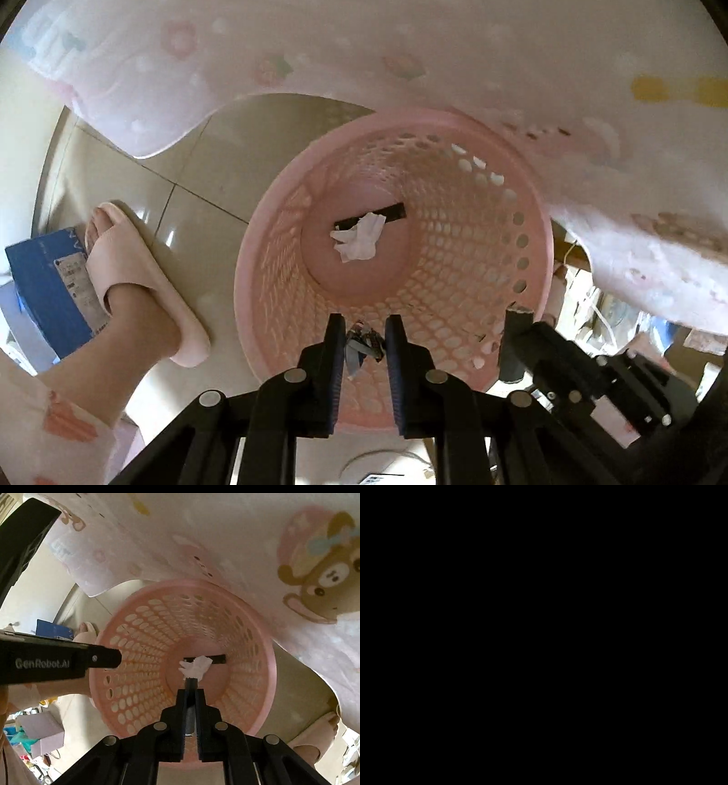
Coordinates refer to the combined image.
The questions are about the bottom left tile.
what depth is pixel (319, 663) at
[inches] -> 4.7 inches.
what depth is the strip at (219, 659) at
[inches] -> 14.8 inches.
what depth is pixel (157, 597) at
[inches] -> 8.7 inches.
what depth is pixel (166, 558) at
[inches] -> 6.2 inches.
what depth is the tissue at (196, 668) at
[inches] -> 14.7 inches.
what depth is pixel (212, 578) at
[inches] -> 5.9 inches.
